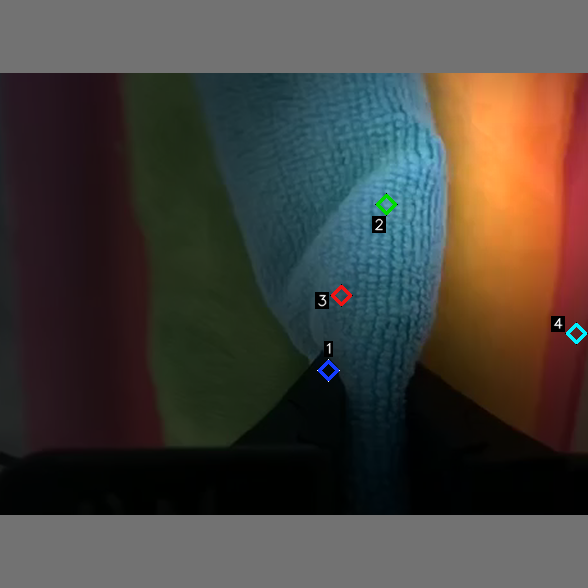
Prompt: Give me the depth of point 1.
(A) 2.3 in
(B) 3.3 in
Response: (B) 3.3 in

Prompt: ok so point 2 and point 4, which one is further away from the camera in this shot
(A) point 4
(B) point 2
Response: (A) point 4

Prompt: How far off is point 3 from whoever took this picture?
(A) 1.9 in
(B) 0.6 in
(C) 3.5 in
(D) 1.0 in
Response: (C) 3.5 in

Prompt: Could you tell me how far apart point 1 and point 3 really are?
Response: 0.6 in.

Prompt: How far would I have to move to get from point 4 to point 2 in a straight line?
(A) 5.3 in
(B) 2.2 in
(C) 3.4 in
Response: (C) 3.4 in

